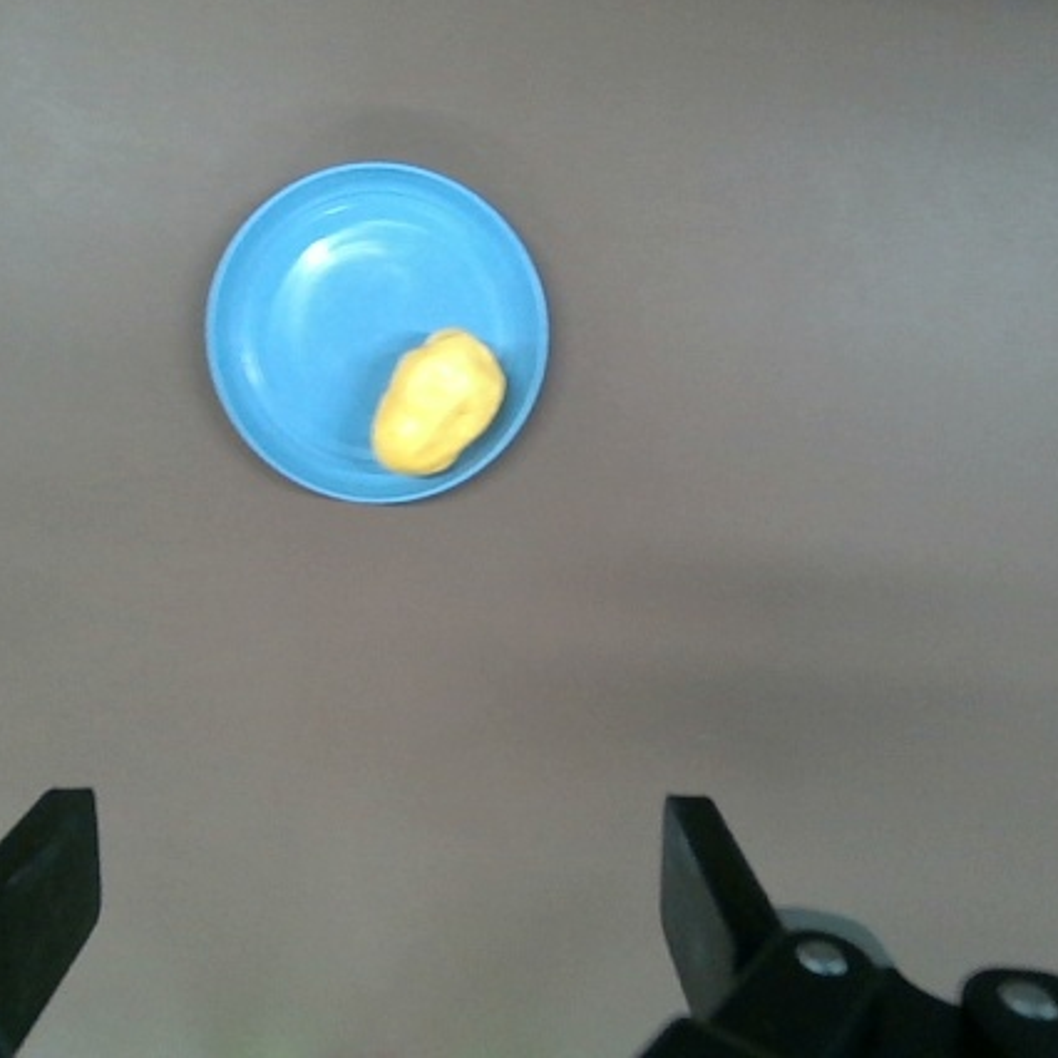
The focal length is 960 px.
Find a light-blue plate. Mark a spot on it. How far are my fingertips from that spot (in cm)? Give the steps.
Where the fingertips would meet: at (390, 815), depth ≈ 16.4 cm
Light-blue plate: at (373, 257), depth ≈ 57.8 cm
Ahead = object depth - fingertip depth = 57.8 - 16.4 = 41.4 cm
Right of the fingertips ≈ -3.7 cm
Down from the fingertips ≈ -18.5 cm
Total distance = √(ahead² + right² + down²) = √(41.4² + (-3.7)² + (-18.5)²) = 45.5 cm
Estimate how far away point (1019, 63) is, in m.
0.573
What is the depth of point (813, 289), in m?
0.590
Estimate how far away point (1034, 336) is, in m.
0.599
